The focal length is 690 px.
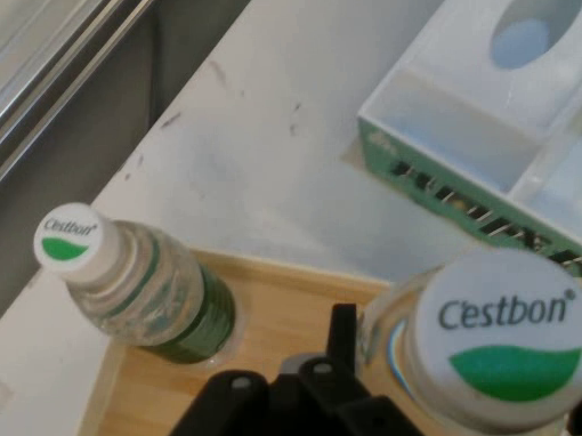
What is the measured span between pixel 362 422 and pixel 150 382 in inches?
15.19

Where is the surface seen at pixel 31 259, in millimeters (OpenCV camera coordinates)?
(-303, 49, 826)

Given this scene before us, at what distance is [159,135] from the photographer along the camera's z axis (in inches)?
21.46

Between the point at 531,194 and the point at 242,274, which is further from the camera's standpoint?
the point at 242,274

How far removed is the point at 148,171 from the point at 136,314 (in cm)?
22.1

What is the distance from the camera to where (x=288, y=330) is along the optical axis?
46.3 cm

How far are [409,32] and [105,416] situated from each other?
13.92 inches

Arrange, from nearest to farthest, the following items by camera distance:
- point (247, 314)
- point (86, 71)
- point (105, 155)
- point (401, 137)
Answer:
1. point (401, 137)
2. point (247, 314)
3. point (86, 71)
4. point (105, 155)

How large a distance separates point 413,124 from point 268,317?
0.167m

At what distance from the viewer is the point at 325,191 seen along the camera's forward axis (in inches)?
19.55

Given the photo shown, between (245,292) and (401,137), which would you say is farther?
(245,292)

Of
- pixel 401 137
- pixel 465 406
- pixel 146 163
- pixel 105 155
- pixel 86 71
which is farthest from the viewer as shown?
pixel 105 155

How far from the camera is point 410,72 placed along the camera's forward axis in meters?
0.425

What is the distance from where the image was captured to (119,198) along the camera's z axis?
1.745 ft

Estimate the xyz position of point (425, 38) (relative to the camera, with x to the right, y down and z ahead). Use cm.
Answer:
(8.4, -11.3, 43.2)

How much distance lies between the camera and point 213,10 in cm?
88.6

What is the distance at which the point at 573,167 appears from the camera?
0.460m

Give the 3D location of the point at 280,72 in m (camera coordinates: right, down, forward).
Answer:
(-0.008, -0.114, 0.542)

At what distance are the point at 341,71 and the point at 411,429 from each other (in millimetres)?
449

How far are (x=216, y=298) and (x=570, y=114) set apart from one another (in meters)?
0.230

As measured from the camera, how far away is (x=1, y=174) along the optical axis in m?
0.635

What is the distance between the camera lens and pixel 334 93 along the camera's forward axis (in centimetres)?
52.4
